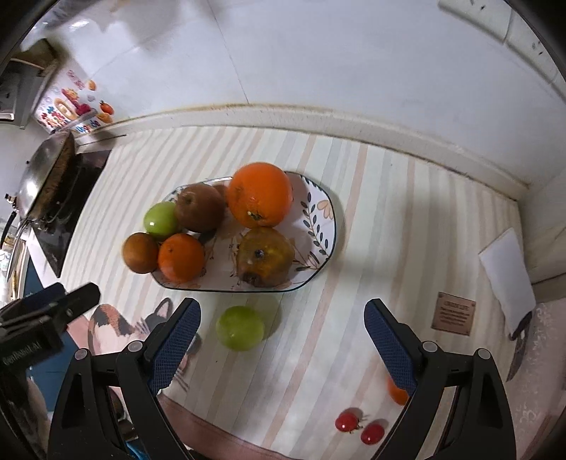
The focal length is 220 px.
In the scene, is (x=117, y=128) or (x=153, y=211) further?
(x=117, y=128)

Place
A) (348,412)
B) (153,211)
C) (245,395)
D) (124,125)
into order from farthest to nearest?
(124,125) → (153,211) → (245,395) → (348,412)

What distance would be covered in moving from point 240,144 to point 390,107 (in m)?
0.254

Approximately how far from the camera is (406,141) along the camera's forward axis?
0.899 feet

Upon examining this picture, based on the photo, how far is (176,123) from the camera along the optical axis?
0.397 meters

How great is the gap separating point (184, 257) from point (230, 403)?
200mm

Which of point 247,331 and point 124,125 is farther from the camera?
point 124,125

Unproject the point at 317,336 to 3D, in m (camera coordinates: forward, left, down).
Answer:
(0.238, -0.042, 0.113)

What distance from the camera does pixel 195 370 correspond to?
24.4cm

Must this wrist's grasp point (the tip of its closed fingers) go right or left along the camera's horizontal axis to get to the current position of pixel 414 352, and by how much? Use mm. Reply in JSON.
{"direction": "right", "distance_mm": 49}

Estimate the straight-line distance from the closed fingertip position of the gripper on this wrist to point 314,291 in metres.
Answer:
0.135

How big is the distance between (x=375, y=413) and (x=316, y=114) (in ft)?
1.404

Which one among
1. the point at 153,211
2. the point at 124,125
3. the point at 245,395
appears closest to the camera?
the point at 245,395

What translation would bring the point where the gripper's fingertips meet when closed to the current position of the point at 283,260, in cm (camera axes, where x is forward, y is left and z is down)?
(8.4, -0.1, -1.7)

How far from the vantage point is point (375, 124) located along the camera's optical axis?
0.273 metres

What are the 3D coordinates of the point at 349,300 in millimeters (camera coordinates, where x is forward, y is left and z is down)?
(245, -81, 72)

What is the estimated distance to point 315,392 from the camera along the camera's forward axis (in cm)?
21.4

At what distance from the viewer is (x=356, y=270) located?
0.837 ft

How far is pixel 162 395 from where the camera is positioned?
235mm

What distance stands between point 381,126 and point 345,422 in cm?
40.0

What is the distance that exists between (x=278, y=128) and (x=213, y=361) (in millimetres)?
382

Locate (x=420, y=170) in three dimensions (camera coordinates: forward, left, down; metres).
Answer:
(0.282, -0.219, -0.109)

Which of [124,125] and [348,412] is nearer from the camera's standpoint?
[348,412]

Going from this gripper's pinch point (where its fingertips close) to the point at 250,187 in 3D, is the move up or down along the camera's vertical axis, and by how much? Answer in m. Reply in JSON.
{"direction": "up", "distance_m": 0.091}

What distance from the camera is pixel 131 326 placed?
27.9 centimetres

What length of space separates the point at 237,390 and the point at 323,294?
0.167 m

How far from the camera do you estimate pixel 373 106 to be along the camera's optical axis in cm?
25.3
